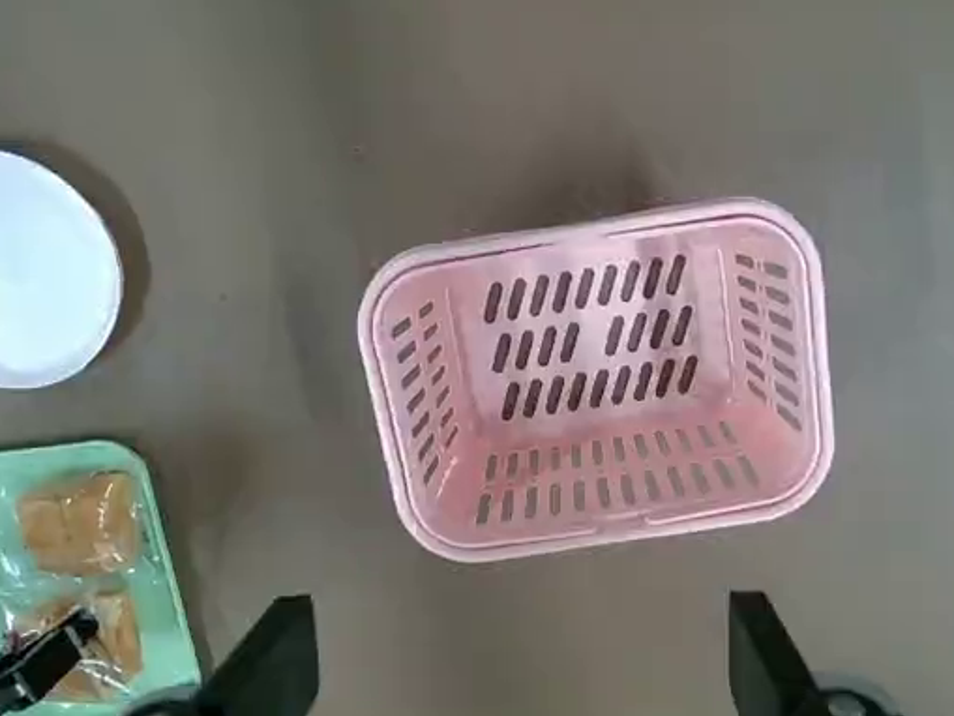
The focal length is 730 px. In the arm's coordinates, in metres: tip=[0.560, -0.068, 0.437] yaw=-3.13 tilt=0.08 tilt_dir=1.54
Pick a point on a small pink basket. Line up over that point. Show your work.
Small pink basket: pixel (613, 379)
Going straight down, the gripper lands at: (560, 305)
Error right in the image ≈ 0.041 m
Error up in the image ≈ -0.060 m
Image right, in the arm's axes = (cos(yaw), sin(yaw)) = (cos(-3.13), sin(-3.13)) = (-1.000, -0.012)
Image up, in the arm's axes = (-sin(yaw), cos(yaw)) = (0.012, -1.000)
Move = error right * image right + error up * image up = 0.041 * (-1.000, -0.012) + (-0.060) * (0.012, -1.000) = (-0.042, 0.060) m
Target = tip + move = (0.560, -0.068) + (-0.042, 0.060) = (0.518, -0.008) m
Distance to move = sqrt((-0.042)^2 + 0.060^2) = 0.073 m
Lined up to begin with (within 0.02 m)? 0.073 >= 0.02, so no
